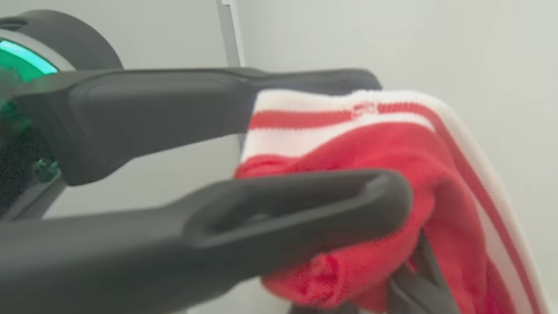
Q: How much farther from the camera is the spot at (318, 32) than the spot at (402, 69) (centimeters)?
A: 9.9 cm
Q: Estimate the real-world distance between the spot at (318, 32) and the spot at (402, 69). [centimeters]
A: 17.1 cm
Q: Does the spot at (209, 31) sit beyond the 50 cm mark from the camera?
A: yes
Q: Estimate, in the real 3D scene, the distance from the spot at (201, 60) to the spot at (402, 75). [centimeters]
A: 37.7 cm
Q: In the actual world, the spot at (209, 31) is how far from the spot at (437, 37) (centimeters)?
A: 42.9 cm
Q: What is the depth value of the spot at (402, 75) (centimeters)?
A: 64.3 cm
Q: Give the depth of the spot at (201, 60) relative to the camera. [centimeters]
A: 83.7 cm
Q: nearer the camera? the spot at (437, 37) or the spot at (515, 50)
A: the spot at (515, 50)
